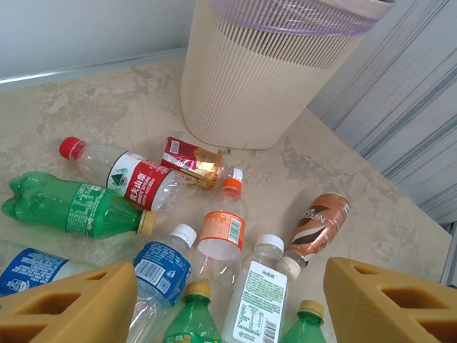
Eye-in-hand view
One person says the blue label located at (159,264) is left of the green bottle located at (68,206) in the camera view; another says right. Which word did the mistaken person use: right or left? Answer: left
If this photo were flipped left-to-right, would the white label located at (258,323) be to the right or left of the blue label located at (159,264)? Answer: left
If this picture were rotated 180 degrees, would the green bottle located at (68,206) end up to the right or left of the orange label located at (224,225)? Answer: right
If this image loads line by line from the top down, which of the orange label located at (224,225) or the white label located at (258,323) appears on screen first? Answer: the orange label
